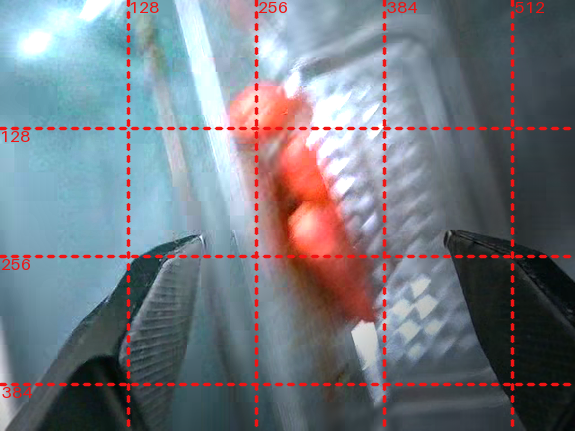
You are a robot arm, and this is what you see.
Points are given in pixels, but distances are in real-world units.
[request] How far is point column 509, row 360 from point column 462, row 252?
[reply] 2.9 cm
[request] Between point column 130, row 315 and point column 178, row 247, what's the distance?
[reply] 2.4 cm
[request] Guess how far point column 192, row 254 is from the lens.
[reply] 8.8 cm
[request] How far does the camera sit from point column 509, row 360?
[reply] 7.4 cm
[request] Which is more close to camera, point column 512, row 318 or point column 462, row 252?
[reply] point column 512, row 318
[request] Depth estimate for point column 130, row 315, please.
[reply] 6.1 cm
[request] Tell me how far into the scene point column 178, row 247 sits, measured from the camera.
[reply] 8.3 cm
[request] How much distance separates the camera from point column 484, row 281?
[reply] 8.3 cm
